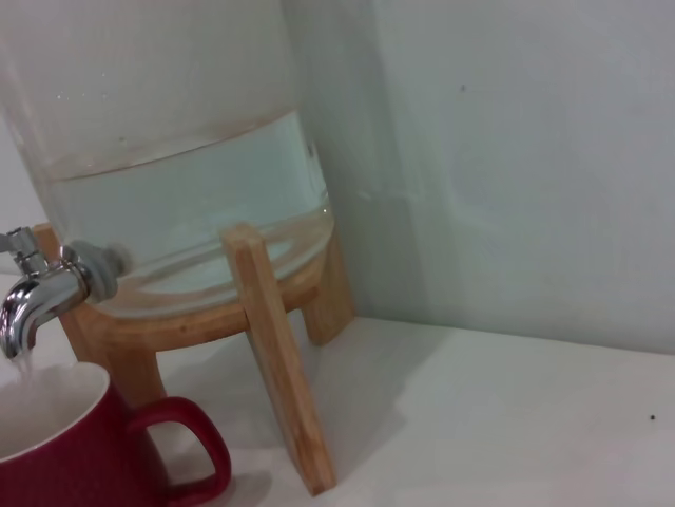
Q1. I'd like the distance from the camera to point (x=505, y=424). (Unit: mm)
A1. Roughly 352 mm

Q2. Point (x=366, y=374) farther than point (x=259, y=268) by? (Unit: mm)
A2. Roughly 149 mm

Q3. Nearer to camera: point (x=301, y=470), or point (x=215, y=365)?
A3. Point (x=301, y=470)

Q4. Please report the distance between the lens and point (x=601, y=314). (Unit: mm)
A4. Roughly 393 mm

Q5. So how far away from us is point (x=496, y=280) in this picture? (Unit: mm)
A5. Roughly 423 mm

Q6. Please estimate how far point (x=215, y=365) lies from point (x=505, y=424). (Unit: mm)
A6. Roughly 231 mm

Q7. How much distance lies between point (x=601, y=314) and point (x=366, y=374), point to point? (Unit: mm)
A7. Roughly 153 mm

